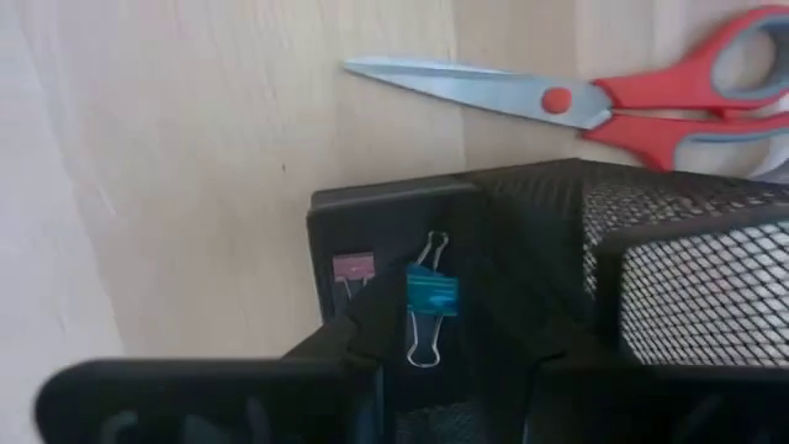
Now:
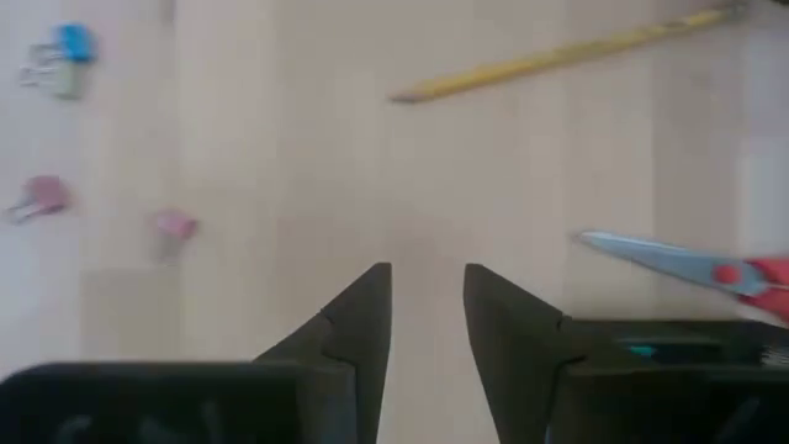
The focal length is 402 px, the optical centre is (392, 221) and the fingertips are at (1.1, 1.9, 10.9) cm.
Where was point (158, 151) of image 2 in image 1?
out of view
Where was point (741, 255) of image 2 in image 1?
[583, 77]
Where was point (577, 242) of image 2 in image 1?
[345, 74]
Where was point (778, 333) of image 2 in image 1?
[615, 171]
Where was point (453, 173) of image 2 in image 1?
out of view
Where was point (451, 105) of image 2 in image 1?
out of view
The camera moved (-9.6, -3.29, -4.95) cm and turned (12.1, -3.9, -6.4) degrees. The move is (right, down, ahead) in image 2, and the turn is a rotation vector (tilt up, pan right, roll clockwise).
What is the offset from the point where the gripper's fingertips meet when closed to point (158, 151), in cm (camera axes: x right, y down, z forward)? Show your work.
In image 1: out of view, so can't triangulate
Depth: about 18.7 cm
Right of the camera = (x - centre x) * depth / focal length = (158 - 392) * 18.7 / 402 = -10.9 cm
Down from the camera = (y - centre y) * depth / focal length = (151 - 221) * 18.7 / 402 = -3.3 cm
Offset = (right, down, depth) - fingertips = (-10.9, -3.3, 18.7) - (1.1, 1.9, 10.9) = (-12.0, -5.2, 7.8) cm
Between the fingers? no
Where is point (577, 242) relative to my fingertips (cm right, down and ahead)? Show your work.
In image 1: (345, 74)
Lens distortion: small
Without the rotation = (345, 74) rotated by (-12.1, 3.9, 6.4) degrees = (385, 162)
Shift in x = 385 - 577 = -192 px
Pixels from centre = 385 - 392 = -7 px
Depth = (focal length * move right - pixels from centre * move ahead) / shift = (402 * (-9.6) - (-7) * (-4.95)) / (-192) = (-3859.2 - 34.65) / (-192) = -3893.85 / (-192) = 20.3 cm
Right of the camera = (x - centre x) * depth / focal length = (577 - 392) * 20.3 / 402 = 9.3 cm
Down from the camera = (y - centre y) * depth / focal length = (242 - 221) * 20.3 / 402 = 1.1 cm
Offset = (right, down, depth) - fingertips = (9.3, 1.1, 20.3) - (1.1, 1.9, 10.9) = (8.2, -0.8, 9.4) cm
Between the fingers? no
